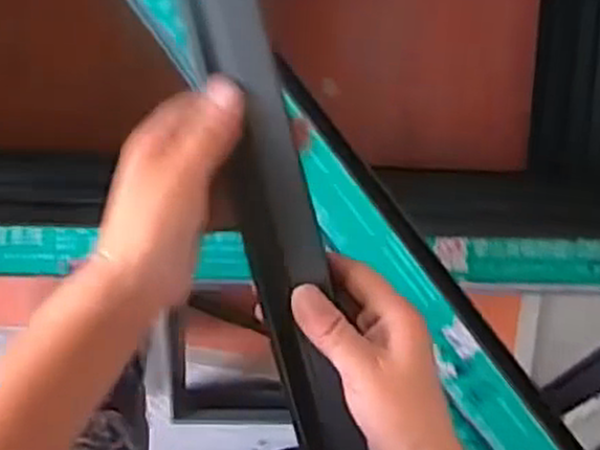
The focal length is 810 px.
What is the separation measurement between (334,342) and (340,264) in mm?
55

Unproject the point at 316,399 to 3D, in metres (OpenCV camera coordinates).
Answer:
(0.009, 0.104, 0.488)

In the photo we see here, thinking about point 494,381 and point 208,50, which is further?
point 494,381

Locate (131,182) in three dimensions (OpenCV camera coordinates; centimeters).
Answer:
(-9.0, -2.3, 42.4)

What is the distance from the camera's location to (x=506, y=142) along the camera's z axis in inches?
56.76

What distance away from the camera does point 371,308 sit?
469 mm

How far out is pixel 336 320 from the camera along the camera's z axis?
0.455 metres

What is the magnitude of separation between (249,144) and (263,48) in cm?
5.4

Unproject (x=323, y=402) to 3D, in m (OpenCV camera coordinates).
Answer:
(0.013, 0.106, 0.488)

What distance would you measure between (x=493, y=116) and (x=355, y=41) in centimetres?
28.0

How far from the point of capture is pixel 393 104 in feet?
4.546

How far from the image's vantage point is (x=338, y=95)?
1.372m

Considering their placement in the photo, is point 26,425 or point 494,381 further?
point 494,381

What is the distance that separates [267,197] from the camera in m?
0.456

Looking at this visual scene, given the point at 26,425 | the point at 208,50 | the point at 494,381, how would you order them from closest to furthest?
the point at 26,425, the point at 208,50, the point at 494,381

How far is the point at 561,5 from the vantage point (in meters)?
1.410

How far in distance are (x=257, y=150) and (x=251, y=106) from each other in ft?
0.082

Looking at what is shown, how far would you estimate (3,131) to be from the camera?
1453 millimetres

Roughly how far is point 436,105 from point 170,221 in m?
1.042

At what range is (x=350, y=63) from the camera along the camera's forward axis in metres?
1.360

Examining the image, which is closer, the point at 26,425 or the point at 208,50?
the point at 26,425

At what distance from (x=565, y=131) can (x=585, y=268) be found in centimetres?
65.4

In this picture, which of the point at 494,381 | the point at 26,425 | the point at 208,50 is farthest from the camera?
the point at 494,381
